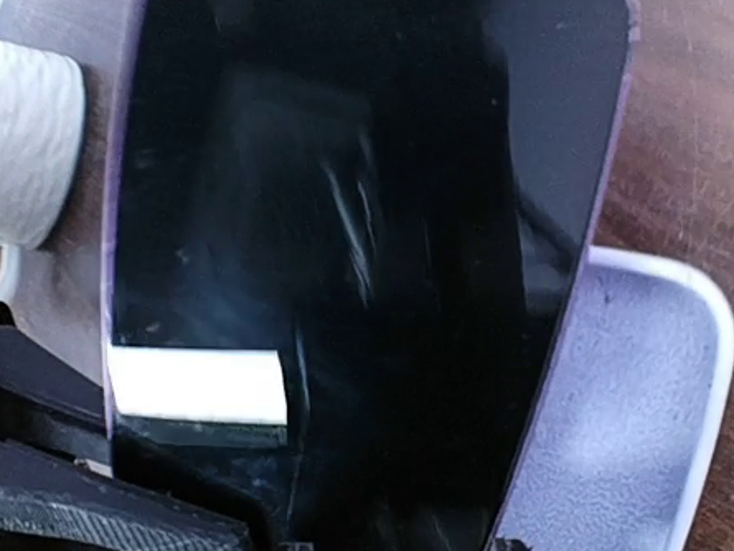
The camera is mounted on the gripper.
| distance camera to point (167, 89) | 0.066 m. |
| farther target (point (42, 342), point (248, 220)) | Point (42, 342). |
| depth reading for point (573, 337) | 0.096 m. |
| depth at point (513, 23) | 0.063 m. |
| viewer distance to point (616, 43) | 0.062 m. |
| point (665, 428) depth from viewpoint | 0.085 m. |
